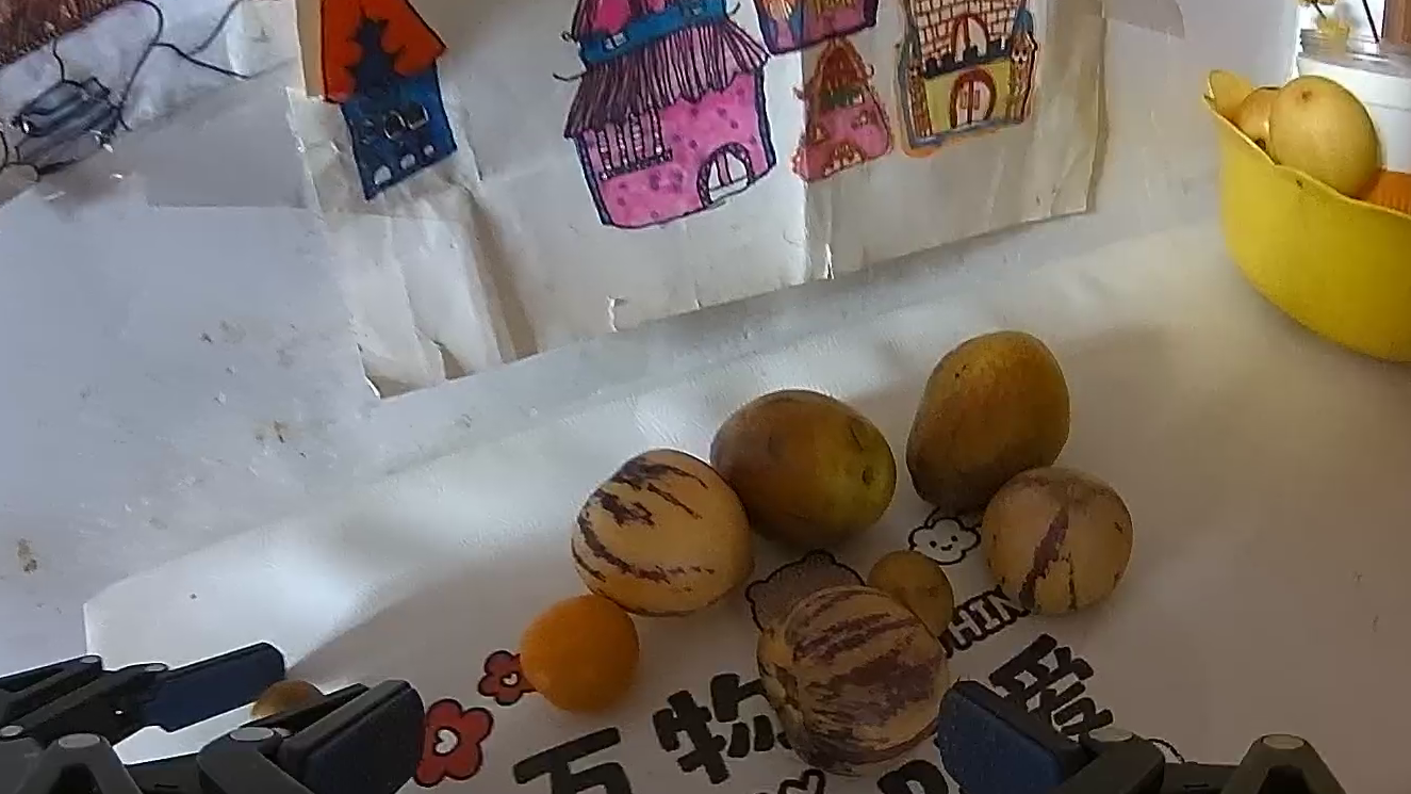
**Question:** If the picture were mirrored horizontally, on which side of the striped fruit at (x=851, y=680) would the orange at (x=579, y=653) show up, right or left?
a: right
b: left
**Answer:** a

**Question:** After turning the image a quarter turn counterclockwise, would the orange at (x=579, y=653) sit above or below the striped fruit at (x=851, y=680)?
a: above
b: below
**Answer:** b

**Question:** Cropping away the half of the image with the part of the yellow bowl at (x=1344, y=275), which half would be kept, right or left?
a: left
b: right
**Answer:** a

